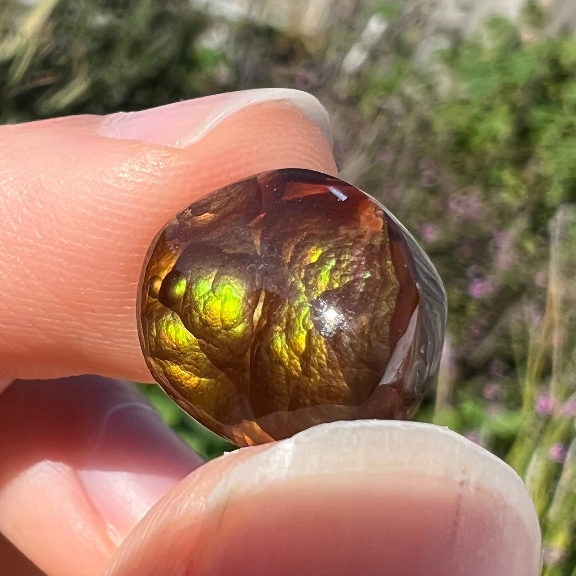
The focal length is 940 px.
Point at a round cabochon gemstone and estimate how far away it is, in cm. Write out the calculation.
Pixel: (289, 309)
Edges: (140, 300), (444, 318)
Size in pixels = sqrt((444 - 140)^2 + (318 - 300)^2) = 305 px
Actual size ≈ 1.6 cm
Distance = focal length * actual size / size in pixels = 940 * 1.6 / 305 = 4.9 cm
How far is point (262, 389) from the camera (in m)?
0.050
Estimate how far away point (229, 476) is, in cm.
5.1
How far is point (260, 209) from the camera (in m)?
0.052
